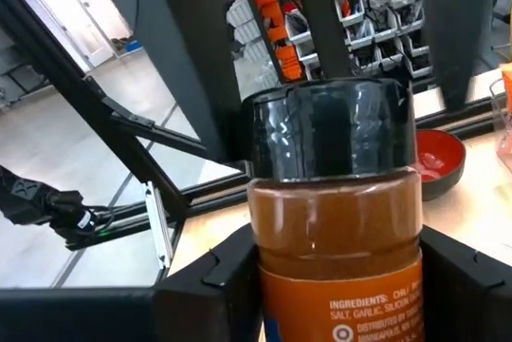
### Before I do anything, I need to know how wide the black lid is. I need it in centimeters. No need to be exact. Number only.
2

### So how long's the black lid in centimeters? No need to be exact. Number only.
4

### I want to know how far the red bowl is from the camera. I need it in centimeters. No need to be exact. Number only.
43

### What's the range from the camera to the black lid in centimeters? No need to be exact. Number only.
6

